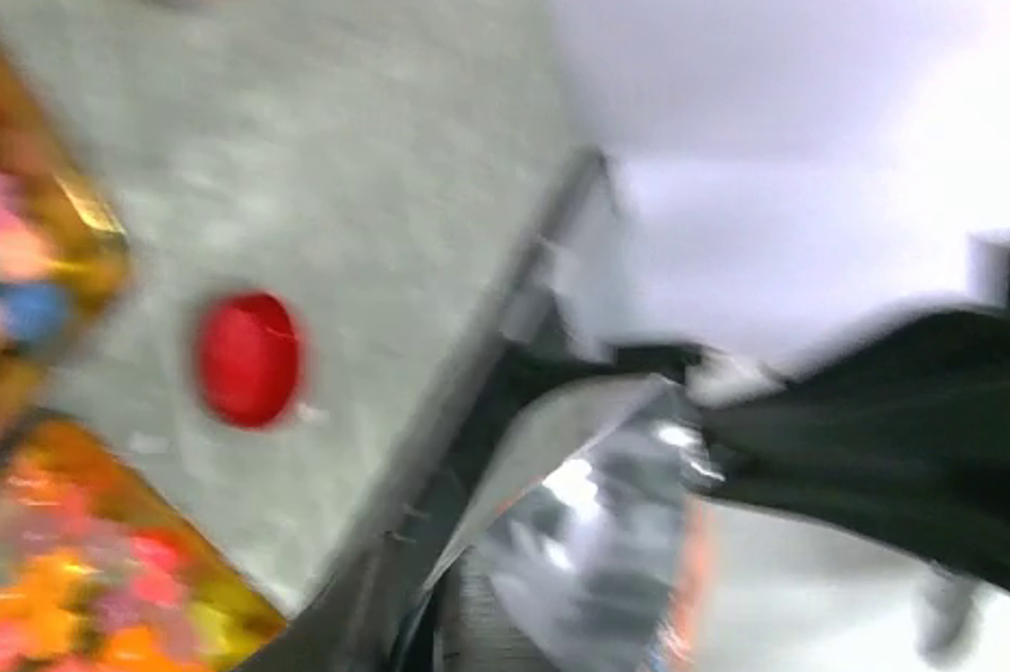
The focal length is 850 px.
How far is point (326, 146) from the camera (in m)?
0.441
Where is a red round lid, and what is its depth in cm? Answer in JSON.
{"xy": [248, 356], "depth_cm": 39.5}
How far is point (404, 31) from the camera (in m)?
0.497
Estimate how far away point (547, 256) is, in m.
0.693
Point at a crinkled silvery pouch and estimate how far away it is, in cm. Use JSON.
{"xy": [601, 549], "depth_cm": 17.1}
